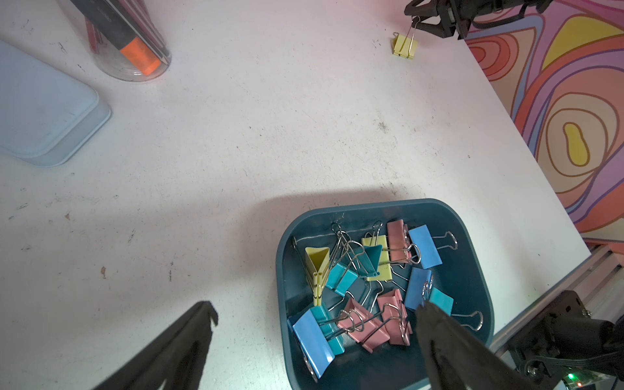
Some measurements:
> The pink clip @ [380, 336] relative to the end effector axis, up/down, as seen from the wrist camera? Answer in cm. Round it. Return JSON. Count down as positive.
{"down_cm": 15}
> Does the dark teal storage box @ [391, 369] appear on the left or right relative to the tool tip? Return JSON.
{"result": "right"}
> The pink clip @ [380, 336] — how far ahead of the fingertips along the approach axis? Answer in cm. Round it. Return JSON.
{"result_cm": 9}
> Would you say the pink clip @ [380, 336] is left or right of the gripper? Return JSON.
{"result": "right"}
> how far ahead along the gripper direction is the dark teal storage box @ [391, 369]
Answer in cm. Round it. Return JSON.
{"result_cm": 6}
